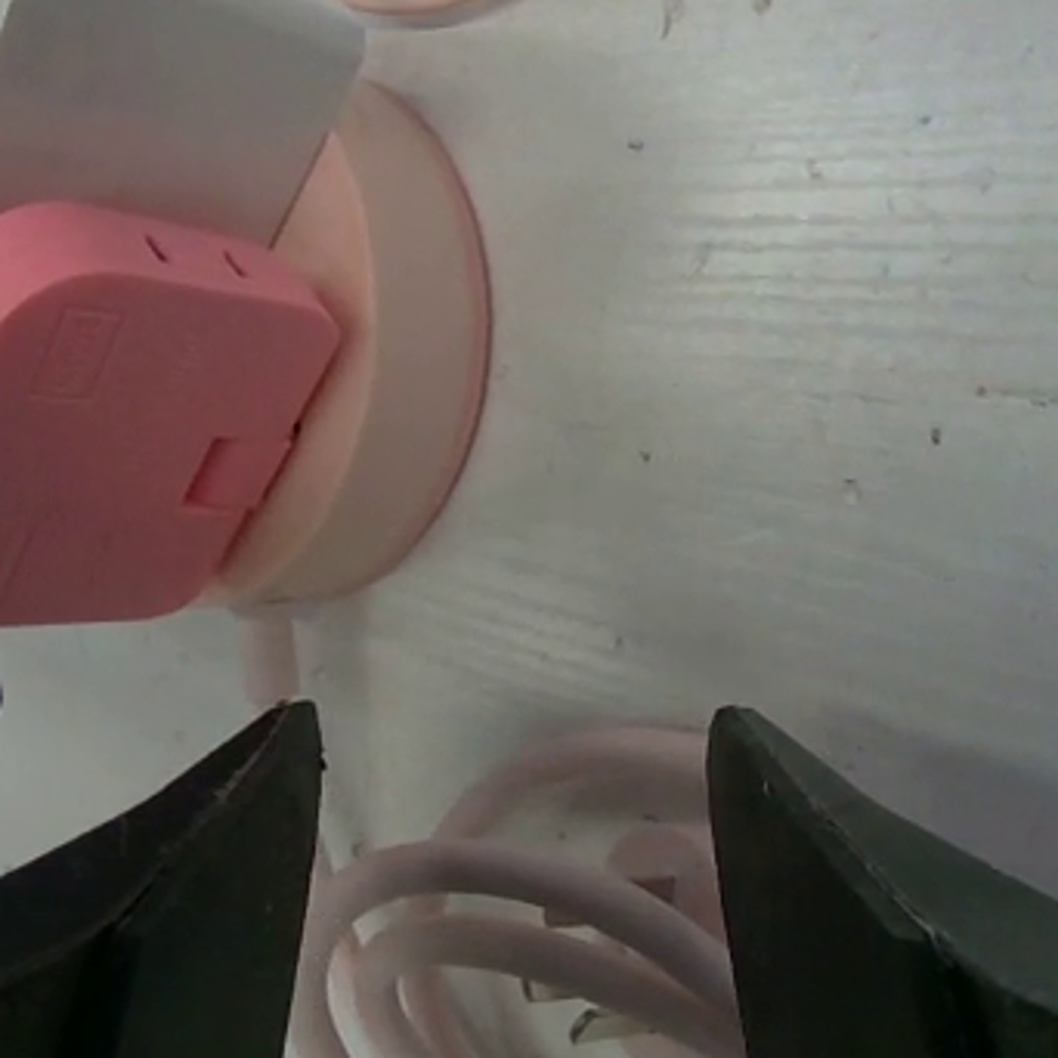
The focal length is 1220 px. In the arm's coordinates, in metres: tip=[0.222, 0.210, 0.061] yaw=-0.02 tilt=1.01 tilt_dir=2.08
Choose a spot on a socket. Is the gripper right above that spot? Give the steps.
Socket: at (409, 295)
Going straight down, the gripper lands at: (716, 695)
Error right in the picture: about -0.041 m
Error up in the picture: about 0.062 m
Picture right, in the arm's axes = (cos(yaw), sin(yaw)) = (cos(-0.02), sin(-0.02)) = (1.000, -0.020)
Picture up, in the arm's axes = (-sin(yaw), cos(yaw)) = (0.020, 1.000)
Move = error right * picture right + error up * picture up = -0.041 * (1.000, -0.020) + 0.062 * (0.020, 1.000) = (-0.040, 0.063) m
New position = tip + move = (0.222, 0.210) + (-0.040, 0.063) = (0.182, 0.273) m
Distance to move = sqrt((-0.040)^2 + 0.063^2) = 0.075 m
Lined up (within 0.02 m)? 0.075 >= 0.02, so no
